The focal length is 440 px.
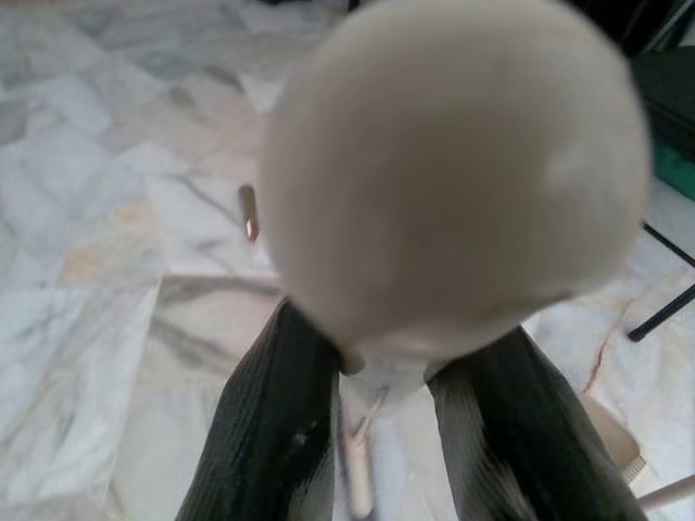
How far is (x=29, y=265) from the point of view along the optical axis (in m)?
0.96

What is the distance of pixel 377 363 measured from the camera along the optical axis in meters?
0.07

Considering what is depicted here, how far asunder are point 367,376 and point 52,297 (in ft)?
3.44

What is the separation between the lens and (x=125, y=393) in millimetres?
805

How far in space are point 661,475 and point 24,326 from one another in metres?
1.23

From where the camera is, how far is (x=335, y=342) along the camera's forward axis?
7.2cm

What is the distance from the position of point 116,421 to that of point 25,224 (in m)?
0.57

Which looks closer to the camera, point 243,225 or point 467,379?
point 467,379

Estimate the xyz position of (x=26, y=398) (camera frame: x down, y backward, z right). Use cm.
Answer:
(25.3, -79.1, -58.9)

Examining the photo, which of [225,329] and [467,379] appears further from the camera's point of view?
[225,329]

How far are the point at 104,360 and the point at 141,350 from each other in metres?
0.07

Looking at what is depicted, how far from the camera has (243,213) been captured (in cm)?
108.7

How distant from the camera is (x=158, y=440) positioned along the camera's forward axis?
29.93 inches

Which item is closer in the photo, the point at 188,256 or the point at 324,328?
the point at 324,328

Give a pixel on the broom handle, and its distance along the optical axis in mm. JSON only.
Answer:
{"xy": [452, 175], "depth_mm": 56}

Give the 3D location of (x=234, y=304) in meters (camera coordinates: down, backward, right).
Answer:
(0.096, -0.929, -0.250)

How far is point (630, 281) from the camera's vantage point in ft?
3.46

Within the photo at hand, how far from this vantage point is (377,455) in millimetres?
765
